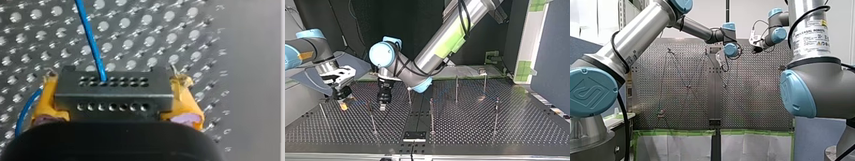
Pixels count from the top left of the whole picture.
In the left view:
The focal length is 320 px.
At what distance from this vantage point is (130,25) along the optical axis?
12.59 inches

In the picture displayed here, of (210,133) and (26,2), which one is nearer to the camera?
(26,2)

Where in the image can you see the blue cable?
[81, 12]

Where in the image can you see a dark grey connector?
(111, 94)

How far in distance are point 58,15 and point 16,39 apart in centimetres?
5.3

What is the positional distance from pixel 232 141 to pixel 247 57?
0.307 ft

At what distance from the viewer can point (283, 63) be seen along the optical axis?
344 millimetres

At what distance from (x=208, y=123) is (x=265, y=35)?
0.11 m

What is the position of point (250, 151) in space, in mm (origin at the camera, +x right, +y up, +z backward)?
(116, -77, -363)

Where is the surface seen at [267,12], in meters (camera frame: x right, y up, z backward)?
(0.115, 0.063, -0.311)

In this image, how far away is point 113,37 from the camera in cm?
32.4

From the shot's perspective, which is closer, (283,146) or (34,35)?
(34,35)

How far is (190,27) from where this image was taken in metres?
0.32

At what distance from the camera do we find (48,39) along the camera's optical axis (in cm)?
32.7

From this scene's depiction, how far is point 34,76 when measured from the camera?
0.34m

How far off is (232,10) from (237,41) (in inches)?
1.21

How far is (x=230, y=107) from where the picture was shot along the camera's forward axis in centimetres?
34.6

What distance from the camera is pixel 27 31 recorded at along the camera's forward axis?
32.6cm
